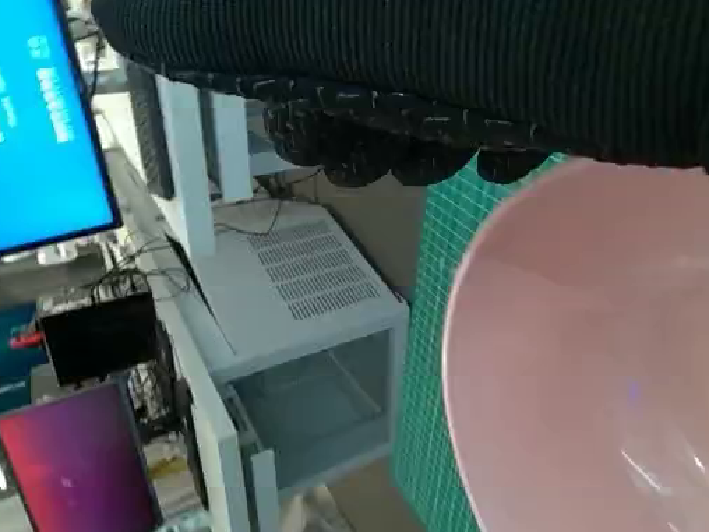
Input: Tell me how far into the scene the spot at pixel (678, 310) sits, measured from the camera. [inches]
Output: 6.9
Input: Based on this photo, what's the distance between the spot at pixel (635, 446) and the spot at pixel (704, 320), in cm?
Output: 5.4
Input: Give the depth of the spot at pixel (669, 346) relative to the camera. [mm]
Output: 183
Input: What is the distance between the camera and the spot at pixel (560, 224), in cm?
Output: 16.2
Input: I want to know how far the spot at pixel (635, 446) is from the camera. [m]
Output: 0.197
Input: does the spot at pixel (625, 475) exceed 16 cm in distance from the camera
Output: yes
